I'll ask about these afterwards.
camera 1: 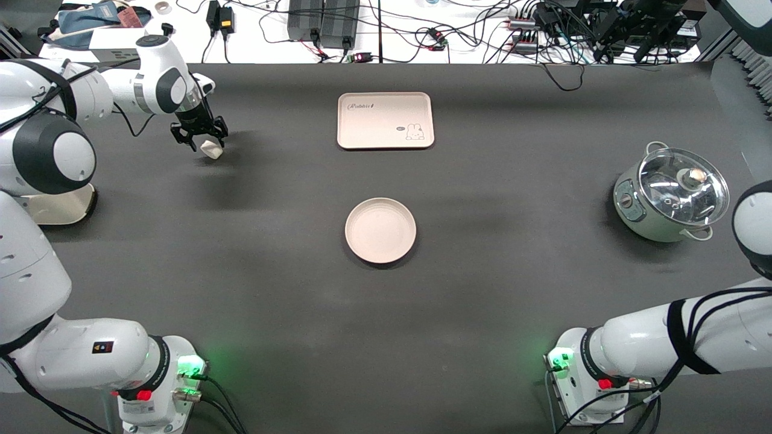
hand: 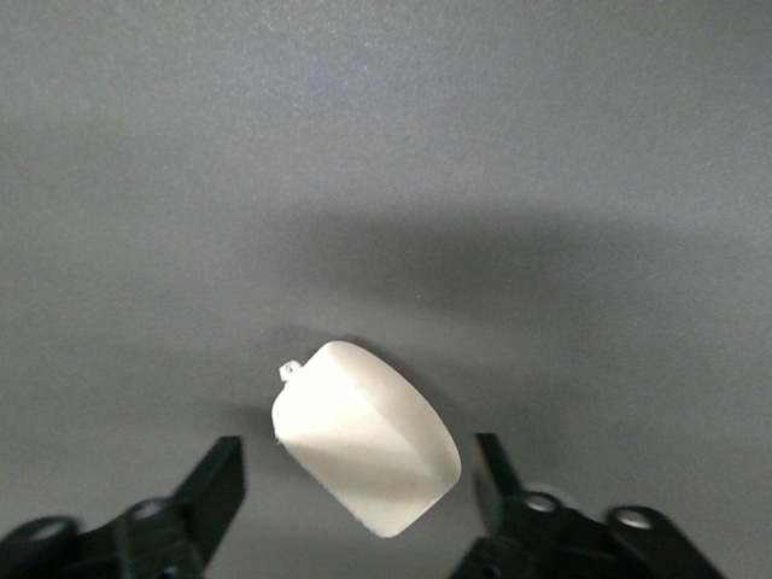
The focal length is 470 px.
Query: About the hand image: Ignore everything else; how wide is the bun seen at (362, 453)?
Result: Probably around 0.043 meters.
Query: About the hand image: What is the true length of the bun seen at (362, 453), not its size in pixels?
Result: It's 0.073 meters long.
